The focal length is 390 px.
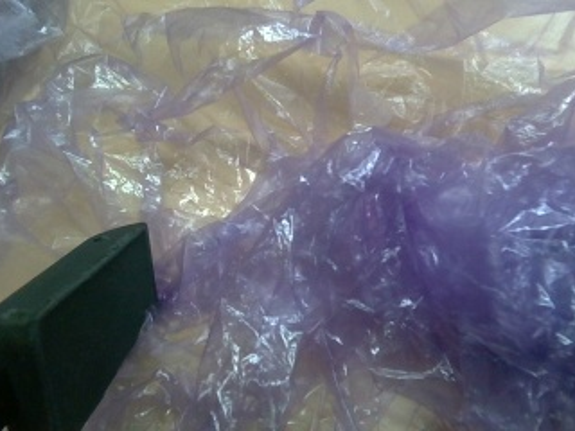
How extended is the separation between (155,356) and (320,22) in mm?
108

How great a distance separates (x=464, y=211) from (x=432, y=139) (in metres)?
0.03

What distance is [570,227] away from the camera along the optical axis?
0.07 metres

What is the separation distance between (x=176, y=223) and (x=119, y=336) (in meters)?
0.03

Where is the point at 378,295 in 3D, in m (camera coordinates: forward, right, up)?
(0.082, 0.019, -0.017)

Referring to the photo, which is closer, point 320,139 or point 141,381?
point 141,381

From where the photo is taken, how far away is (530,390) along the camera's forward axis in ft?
0.23

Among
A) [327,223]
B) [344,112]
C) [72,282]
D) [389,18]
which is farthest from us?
[389,18]

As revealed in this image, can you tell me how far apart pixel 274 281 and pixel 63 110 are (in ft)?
0.26

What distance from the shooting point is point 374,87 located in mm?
114

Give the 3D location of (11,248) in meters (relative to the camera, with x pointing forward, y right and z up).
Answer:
(0.096, -0.065, -0.008)

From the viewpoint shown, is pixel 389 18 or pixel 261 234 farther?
pixel 389 18

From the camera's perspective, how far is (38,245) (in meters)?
0.10

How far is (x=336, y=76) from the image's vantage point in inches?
4.54

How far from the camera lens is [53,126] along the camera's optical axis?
0.11m

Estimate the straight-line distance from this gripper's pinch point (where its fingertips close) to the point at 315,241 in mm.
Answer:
27

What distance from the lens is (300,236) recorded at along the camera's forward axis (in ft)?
0.29

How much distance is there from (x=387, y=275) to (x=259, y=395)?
0.04 meters

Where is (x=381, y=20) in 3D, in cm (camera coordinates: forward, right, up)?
(13.6, 3.3, 6.9)

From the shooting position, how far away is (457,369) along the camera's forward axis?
2.99 inches

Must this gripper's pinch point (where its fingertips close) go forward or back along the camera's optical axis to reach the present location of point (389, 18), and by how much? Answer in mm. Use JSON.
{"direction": "forward", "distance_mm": 27}

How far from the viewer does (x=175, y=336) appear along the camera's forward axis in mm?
84

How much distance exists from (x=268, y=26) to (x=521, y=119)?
81mm

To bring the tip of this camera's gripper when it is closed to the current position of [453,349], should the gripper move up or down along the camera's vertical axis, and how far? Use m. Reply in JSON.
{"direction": "down", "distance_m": 0.021}

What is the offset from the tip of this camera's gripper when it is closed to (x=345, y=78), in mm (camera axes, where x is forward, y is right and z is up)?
(4, 2, 47)

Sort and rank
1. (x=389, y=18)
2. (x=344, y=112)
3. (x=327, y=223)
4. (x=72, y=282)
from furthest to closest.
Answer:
(x=389, y=18) > (x=344, y=112) > (x=327, y=223) > (x=72, y=282)
